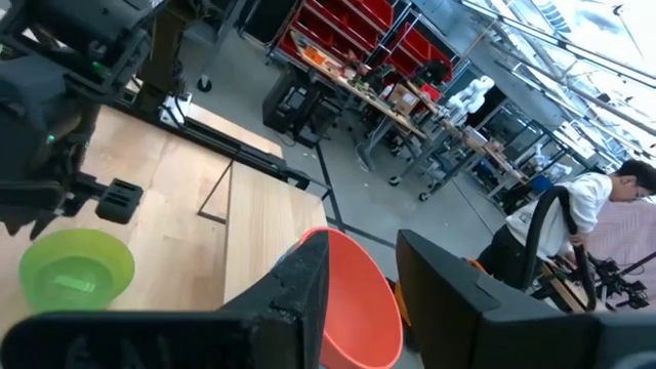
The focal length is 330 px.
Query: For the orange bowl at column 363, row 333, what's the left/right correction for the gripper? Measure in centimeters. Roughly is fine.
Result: 3 centimeters right
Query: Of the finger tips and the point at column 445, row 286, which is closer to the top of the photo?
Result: the finger tips
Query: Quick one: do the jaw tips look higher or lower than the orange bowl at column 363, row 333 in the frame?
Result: higher
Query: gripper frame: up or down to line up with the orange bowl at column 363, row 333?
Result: down
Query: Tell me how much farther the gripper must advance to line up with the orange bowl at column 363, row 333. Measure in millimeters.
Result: 176 millimeters
